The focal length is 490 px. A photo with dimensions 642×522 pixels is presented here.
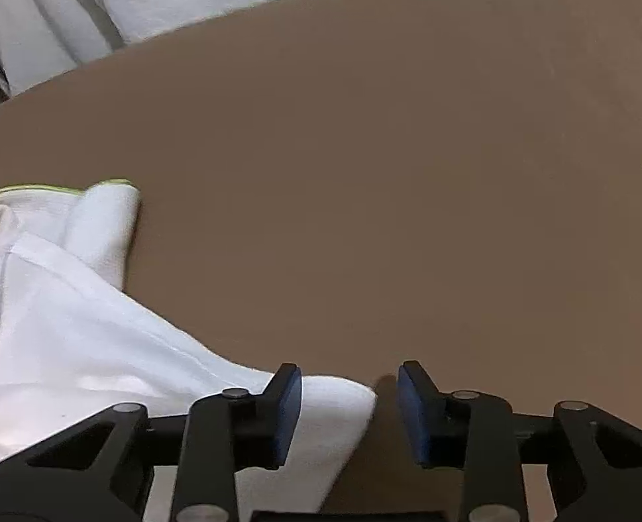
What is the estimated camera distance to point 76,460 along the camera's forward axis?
76mm

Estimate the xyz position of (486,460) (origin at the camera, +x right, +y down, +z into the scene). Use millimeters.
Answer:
(26, 32, 70)

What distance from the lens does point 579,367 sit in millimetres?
159

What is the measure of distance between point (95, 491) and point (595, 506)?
68 millimetres

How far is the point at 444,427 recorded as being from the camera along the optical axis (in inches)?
3.72

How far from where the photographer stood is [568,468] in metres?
0.071

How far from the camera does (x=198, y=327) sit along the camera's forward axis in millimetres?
215

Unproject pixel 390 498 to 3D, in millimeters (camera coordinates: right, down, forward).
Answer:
(22, 77, 146)

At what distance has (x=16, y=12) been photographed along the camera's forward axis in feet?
2.321

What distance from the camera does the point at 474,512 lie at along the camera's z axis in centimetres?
5.6

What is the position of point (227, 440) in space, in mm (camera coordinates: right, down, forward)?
(-16, 31, 79)

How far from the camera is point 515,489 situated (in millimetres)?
61

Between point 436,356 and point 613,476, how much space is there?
0.400 feet

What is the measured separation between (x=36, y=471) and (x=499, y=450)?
0.243 feet

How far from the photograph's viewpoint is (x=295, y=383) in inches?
4.52
